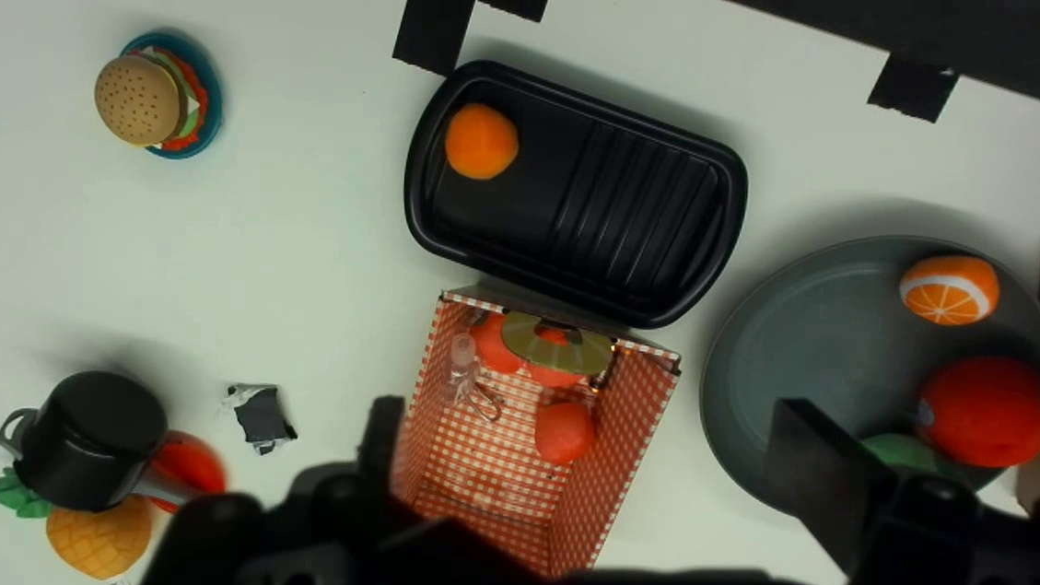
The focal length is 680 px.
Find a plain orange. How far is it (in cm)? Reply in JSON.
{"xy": [481, 141], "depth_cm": 50.0}
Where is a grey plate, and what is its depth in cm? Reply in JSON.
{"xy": [784, 341], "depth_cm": 55.3}
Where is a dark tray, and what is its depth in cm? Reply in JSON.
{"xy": [626, 211], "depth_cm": 53.5}
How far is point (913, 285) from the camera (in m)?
0.492
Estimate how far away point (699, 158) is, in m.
0.504
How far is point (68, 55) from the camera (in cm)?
56.5
